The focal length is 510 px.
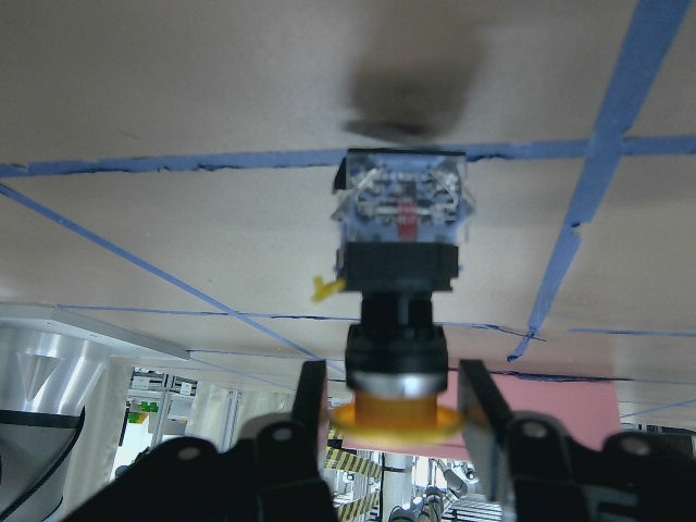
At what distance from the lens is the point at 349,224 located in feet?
0.43

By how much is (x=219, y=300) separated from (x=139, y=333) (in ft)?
0.80

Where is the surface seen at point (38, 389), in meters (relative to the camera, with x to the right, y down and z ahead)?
(-0.348, 0.143, 0.554)

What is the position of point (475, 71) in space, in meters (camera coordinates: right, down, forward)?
(0.029, -0.046, 0.123)

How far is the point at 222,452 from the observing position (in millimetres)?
108

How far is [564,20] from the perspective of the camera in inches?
4.18

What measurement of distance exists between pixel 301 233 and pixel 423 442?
0.13m

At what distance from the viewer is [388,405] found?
130 millimetres

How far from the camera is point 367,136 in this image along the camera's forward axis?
6.08 inches

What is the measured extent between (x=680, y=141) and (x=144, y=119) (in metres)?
0.16

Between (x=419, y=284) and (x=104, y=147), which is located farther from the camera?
(x=104, y=147)

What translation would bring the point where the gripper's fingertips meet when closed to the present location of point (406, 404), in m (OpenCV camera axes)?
(0.001, -0.002, -0.030)

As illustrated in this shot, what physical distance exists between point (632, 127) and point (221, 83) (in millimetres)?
112

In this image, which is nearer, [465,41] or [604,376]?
[465,41]

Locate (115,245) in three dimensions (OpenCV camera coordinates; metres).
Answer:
(-0.133, -0.008, 0.280)

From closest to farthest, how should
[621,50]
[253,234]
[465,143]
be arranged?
[621,50] → [465,143] → [253,234]

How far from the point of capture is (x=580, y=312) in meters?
0.32

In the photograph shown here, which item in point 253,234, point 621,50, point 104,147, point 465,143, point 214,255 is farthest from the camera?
point 214,255

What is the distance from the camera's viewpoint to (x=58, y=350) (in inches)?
22.12

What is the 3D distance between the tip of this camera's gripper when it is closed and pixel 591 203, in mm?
95

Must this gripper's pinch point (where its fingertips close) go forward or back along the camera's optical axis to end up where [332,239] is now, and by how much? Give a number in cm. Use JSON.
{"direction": "forward", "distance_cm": 8.1}

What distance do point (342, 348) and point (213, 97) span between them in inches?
16.69

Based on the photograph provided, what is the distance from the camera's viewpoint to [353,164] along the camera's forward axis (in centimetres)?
13.0

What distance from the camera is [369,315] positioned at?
0.452 feet

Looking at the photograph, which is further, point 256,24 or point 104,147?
point 104,147

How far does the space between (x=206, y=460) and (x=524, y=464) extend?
6.2 cm

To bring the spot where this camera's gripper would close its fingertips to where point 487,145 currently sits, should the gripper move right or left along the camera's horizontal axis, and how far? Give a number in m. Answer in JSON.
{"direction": "right", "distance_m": 0.028}
